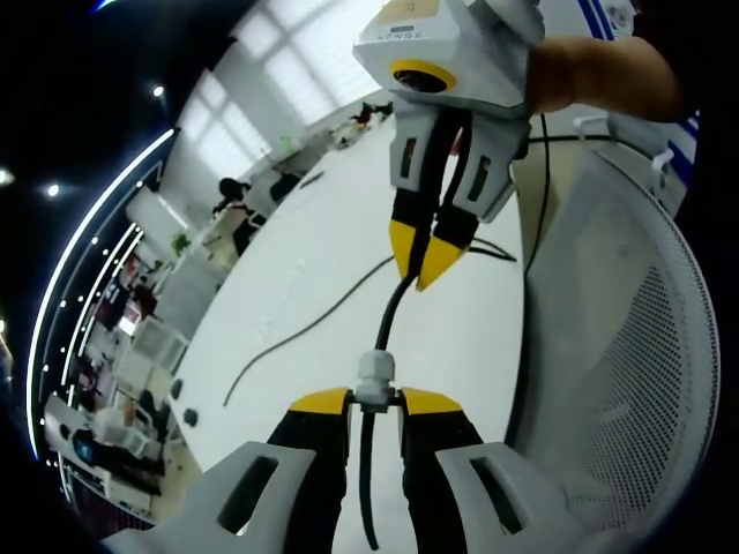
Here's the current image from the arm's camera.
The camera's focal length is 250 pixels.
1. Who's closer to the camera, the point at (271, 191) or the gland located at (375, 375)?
The gland located at (375, 375)
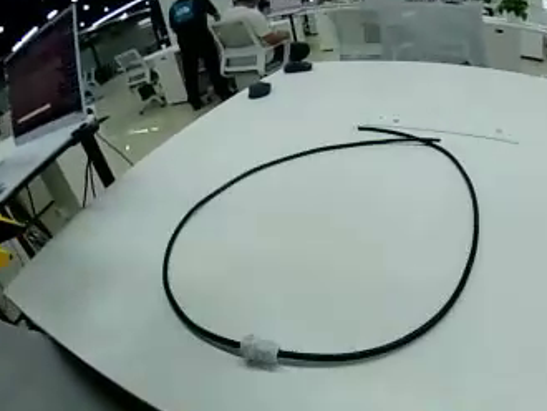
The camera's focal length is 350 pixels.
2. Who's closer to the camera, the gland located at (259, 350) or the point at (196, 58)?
The gland located at (259, 350)
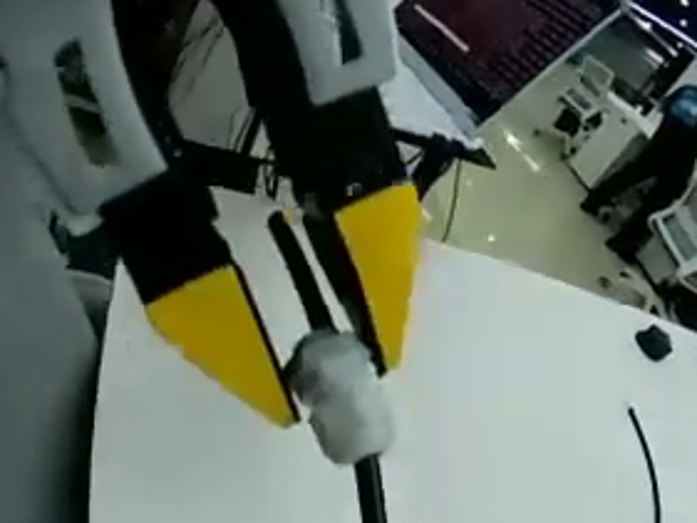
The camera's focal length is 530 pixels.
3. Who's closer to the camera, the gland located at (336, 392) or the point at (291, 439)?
The gland located at (336, 392)
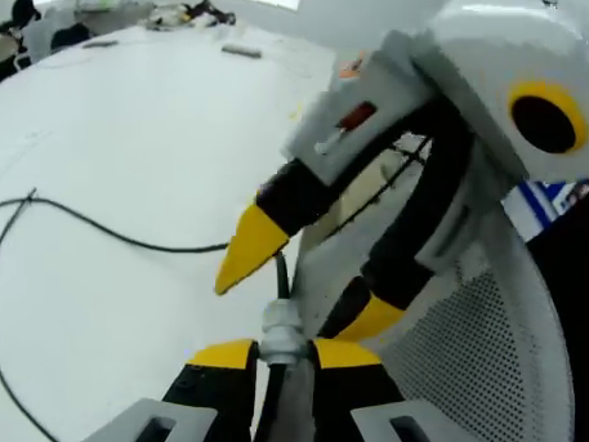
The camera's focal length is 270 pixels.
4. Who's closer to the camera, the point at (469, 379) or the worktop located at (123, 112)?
The point at (469, 379)
